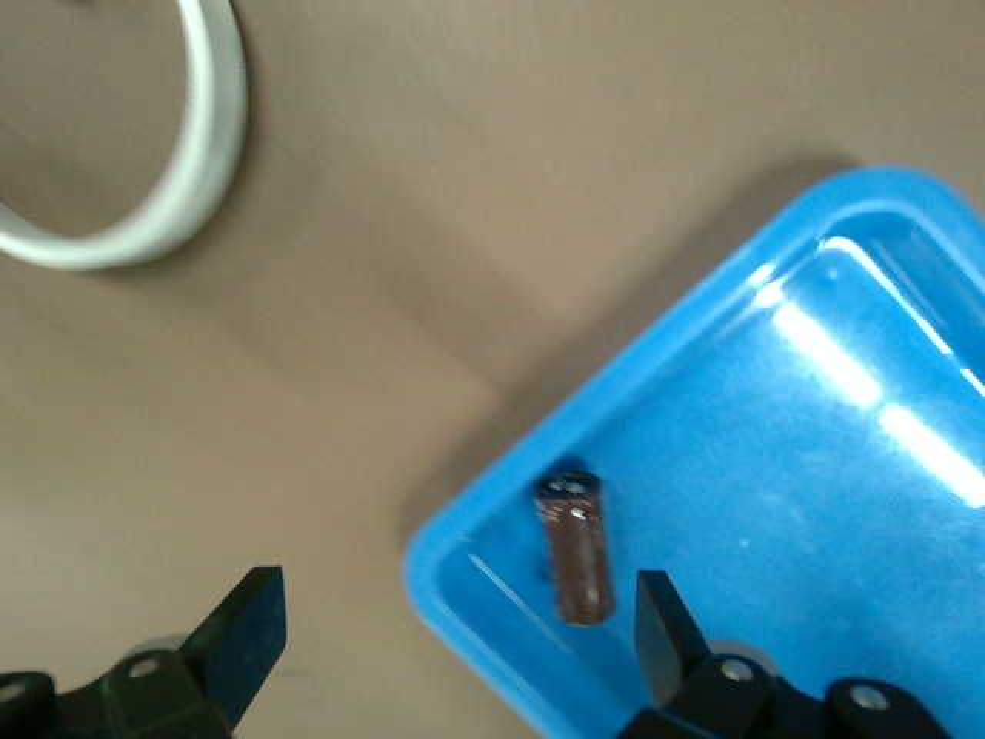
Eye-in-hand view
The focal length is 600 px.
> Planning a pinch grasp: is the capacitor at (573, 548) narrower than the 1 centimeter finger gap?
no
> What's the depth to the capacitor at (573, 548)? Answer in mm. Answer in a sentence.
The capacitor at (573, 548) is at a depth of 251 millimeters.
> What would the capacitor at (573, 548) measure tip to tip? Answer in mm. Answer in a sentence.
The object referred to as the capacitor at (573, 548) is roughly 67 millimeters long.
